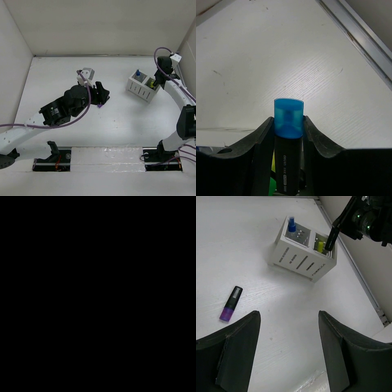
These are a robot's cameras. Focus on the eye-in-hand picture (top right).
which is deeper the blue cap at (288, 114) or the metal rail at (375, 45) The metal rail.
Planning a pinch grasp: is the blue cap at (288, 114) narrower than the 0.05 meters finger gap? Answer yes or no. Yes.
